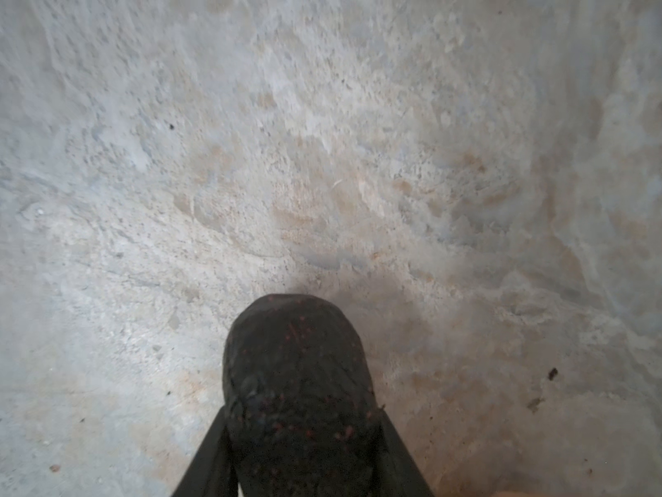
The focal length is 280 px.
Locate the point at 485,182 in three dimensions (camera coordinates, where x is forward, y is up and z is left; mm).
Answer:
(131, 28, -70)

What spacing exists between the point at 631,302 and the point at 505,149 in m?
0.11

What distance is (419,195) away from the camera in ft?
0.41

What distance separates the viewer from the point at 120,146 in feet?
0.34

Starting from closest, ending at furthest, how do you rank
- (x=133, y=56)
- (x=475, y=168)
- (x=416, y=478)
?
(x=416, y=478), (x=133, y=56), (x=475, y=168)

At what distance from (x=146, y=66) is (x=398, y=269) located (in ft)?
0.41

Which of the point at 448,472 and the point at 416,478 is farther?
the point at 448,472

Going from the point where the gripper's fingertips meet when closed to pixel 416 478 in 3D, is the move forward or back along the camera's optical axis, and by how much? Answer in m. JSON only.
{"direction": "back", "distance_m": 0.029}

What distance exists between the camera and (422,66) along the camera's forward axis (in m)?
0.12

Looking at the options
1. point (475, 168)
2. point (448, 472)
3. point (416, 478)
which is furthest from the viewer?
point (448, 472)

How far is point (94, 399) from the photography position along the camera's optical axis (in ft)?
0.37

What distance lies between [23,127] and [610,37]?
9.46 inches

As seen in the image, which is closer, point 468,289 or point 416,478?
point 416,478

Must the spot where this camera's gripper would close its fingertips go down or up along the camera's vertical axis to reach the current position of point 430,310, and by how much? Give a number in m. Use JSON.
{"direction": "up", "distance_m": 0.026}

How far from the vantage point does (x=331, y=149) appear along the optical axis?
117mm

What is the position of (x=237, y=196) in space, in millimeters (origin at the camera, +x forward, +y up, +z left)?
(113, 20, 38)

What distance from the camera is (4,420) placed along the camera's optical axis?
10.9cm

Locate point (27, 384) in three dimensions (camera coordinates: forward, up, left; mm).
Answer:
(109, -52, 126)

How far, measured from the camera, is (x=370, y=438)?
0.260ft

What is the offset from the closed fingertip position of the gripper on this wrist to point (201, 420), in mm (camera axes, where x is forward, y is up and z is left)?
(30, -20, 55)

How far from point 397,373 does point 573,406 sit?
0.11 meters

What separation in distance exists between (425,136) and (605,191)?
0.10 meters

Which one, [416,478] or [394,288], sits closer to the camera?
[416,478]

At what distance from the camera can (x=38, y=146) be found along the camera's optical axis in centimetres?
10.0

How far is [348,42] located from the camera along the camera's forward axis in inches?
4.44

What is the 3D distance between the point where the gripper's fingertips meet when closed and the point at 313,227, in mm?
68

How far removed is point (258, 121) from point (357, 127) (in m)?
0.04
